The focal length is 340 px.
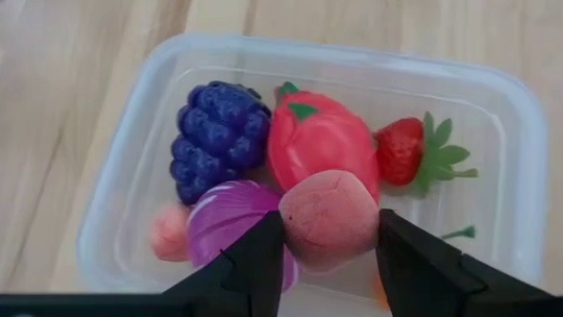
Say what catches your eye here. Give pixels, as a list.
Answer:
- tupperware (504,113)

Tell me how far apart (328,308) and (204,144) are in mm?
100

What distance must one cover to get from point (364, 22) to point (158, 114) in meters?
0.13

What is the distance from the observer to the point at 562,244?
0.15 meters

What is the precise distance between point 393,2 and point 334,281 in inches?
6.64

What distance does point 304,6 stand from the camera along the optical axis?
219 mm

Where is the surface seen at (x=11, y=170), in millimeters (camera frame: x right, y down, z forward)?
(-176, 8, 226)

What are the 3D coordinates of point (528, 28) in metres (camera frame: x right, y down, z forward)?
(0.140, -0.074, 0.185)

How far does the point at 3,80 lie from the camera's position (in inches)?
9.91

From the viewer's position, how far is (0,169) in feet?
0.75

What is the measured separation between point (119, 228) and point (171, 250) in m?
0.03

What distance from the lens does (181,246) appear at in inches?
6.19

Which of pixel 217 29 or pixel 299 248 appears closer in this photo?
pixel 299 248

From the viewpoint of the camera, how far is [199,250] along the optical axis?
131 mm

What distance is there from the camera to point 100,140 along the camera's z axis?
0.22 metres

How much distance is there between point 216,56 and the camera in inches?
6.47

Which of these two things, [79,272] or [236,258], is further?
[79,272]

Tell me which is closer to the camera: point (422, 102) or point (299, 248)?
point (299, 248)
